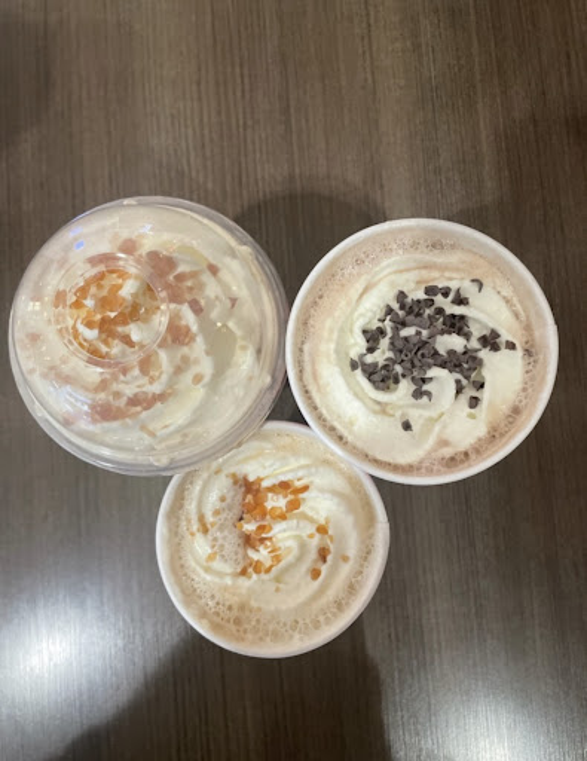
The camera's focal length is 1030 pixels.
Prompt: How wide is the paper coffee cup at 330,275, so I know how far to open the claw? [cm] Just the number.
Response: 9.0

Prompt: Jaw opening for the white paper cup rim at 437,229? [cm] Just the number.
Response: 8.9

Prompt: Width of the whipped cream swirl at 403,391 greater than 2.9 cm? (Y/N)
Response: Y

